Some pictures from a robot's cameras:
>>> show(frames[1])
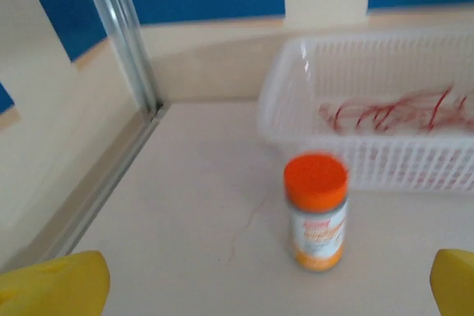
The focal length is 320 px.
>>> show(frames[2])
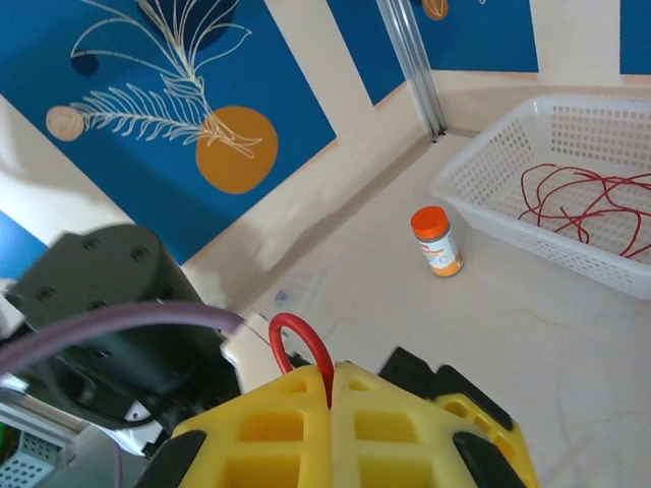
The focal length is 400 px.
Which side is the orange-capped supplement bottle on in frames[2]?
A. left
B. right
B.
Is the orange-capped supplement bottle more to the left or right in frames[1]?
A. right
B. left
A.
